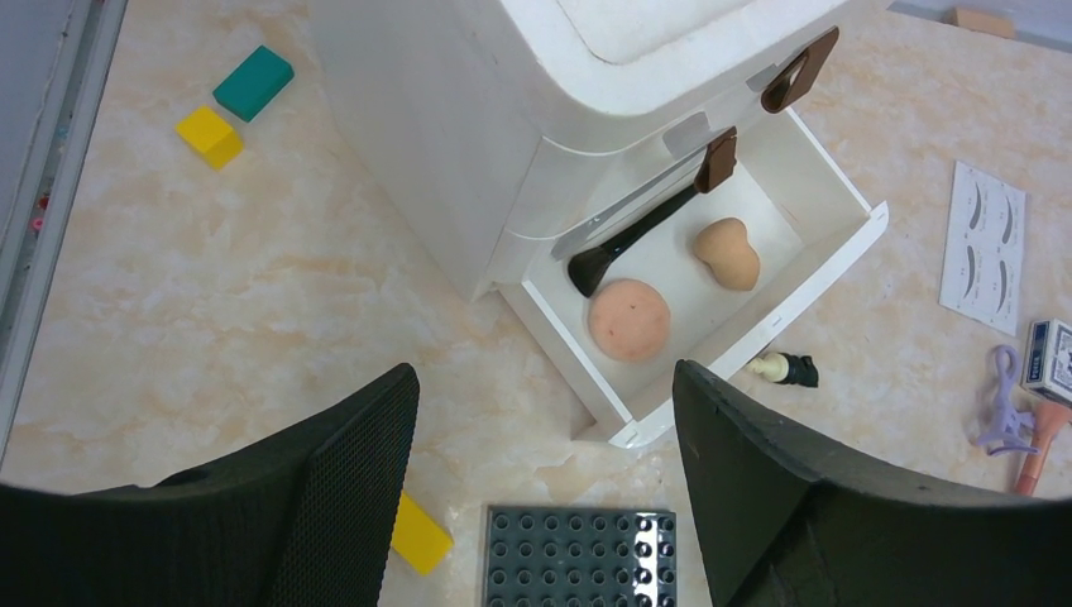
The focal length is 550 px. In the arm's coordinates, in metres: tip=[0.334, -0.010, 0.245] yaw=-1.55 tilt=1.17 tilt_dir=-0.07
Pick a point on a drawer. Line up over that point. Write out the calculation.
Drawer: at (809, 218)
Going straight down, the gripper lands at: (471, 429)
Offset right in the image ≈ 0.251 m
Offset up in the image ≈ 0.164 m
Image right, in the arm's axes = (cos(yaw), sin(yaw)) = (cos(-1.55), sin(-1.55)) = (0.021, -1.000)
Image up, in the arm's axes = (-sin(yaw), cos(yaw)) = (1.000, 0.021)
Move = offset right × image right + offset up × image up = 0.251 × (0.021, -1.000) + 0.164 × (1.000, 0.021) = (0.169, -0.248) m
New position = tip + move = (0.334, -0.010) + (0.169, -0.248) = (0.503, -0.258) m
Length of the move = √(0.169² + (-0.248)²) = 0.300 m
Lined up before moving (within 0.02 m)? 0.300 ≥ 0.02, so no
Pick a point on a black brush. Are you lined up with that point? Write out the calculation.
Black brush: at (589, 264)
Going straight down, the gripper lands at: (471, 429)
Offset right in the image ≈ 0.074 m
Offset up in the image ≈ 0.112 m
Image right, in the arm's axes = (cos(yaw), sin(yaw)) = (cos(-1.55), sin(-1.55)) = (0.021, -1.000)
Image up, in the arm's axes = (-sin(yaw), cos(yaw)) = (1.000, 0.021)
Move = offset right × image right + offset up × image up = 0.074 × (0.021, -1.000) + 0.112 × (1.000, 0.021) = (0.114, -0.072) m
New position = tip + move = (0.334, -0.010) + (0.114, -0.072) = (0.448, -0.082) m
Length of the move = √(0.114² + (-0.072)²) = 0.135 m
Lined up (within 0.02 m)? 0.135 ≥ 0.02, so no
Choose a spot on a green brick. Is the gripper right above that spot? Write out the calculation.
Green brick: at (254, 82)
Going straight down, the gripper lands at: (471, 429)
Offset right in the image ≈ -0.160 m
Offset up in the image ≈ 0.224 m
Image right, in the arm's axes = (cos(yaw), sin(yaw)) = (cos(-1.55), sin(-1.55)) = (0.021, -1.000)
Image up, in the arm's axes = (-sin(yaw), cos(yaw)) = (1.000, 0.021)
Move = offset right × image right + offset up × image up = -0.160 × (0.021, -1.000) + 0.224 × (1.000, 0.021) = (0.221, 0.165) m
New position = tip + move = (0.334, -0.010) + (0.221, 0.165) = (0.555, 0.155) m
Length of the move = √(0.221² + 0.165²) = 0.276 m
Lined up (within 0.02 m)? 0.276 ≥ 0.02, so no
